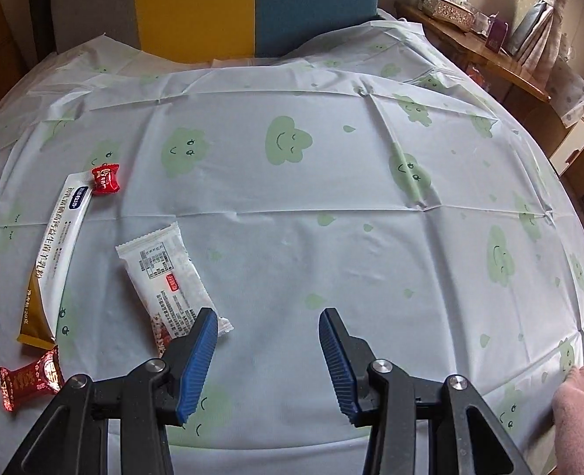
### How far does the spot at (x=476, y=133) lie from the point of view of this shot?
about 29.1 centimetres

### Give the depth of the spot at (x=128, y=88) relative to the camera.
about 27.7 centimetres

### Who is nearer to the camera, the spot at (x=227, y=466) or the spot at (x=180, y=198)?
the spot at (x=227, y=466)

